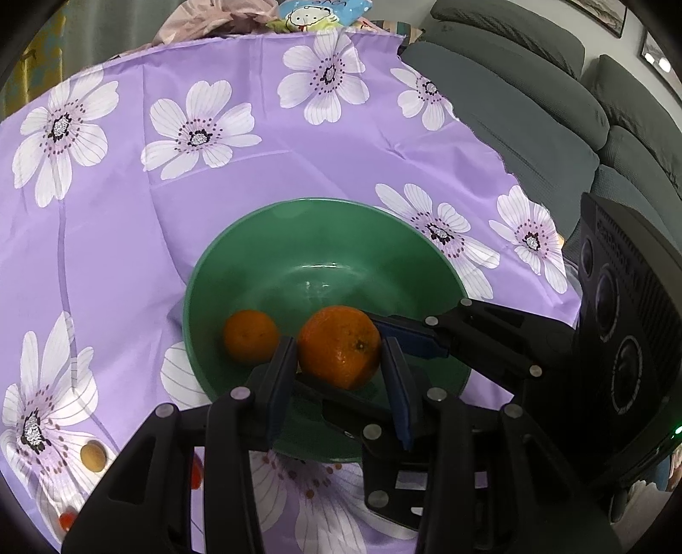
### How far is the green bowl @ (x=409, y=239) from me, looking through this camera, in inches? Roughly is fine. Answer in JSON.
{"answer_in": 9}

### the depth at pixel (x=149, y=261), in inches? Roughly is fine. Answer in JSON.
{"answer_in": 9}

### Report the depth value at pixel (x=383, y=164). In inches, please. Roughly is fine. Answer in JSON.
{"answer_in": 19}

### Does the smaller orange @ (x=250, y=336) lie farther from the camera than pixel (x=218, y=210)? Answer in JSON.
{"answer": false}

